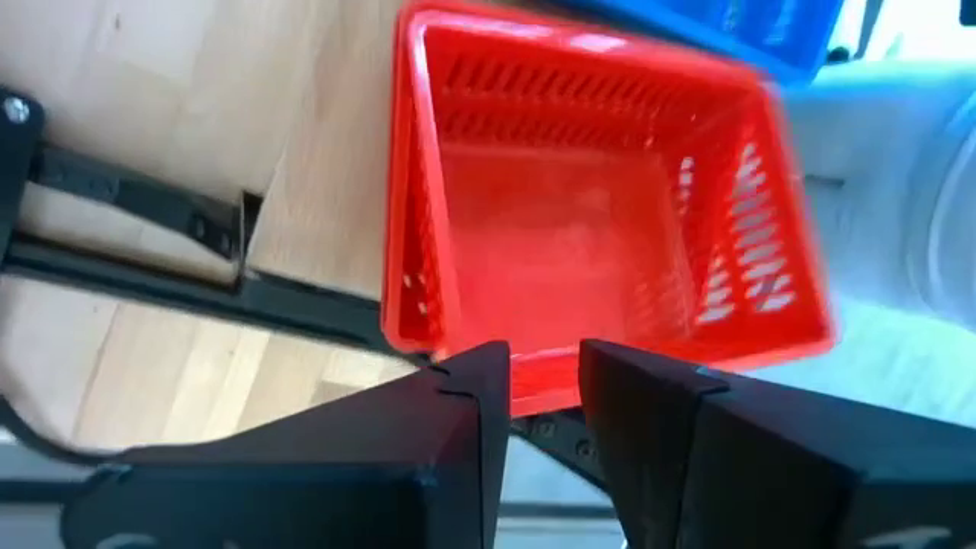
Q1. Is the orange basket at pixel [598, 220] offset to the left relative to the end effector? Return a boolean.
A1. false

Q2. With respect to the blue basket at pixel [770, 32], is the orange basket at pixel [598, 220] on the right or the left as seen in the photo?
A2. left

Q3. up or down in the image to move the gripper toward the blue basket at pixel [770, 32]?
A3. up

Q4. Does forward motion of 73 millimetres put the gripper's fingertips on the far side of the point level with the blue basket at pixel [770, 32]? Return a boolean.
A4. false

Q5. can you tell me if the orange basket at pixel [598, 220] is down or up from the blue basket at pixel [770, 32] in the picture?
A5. down

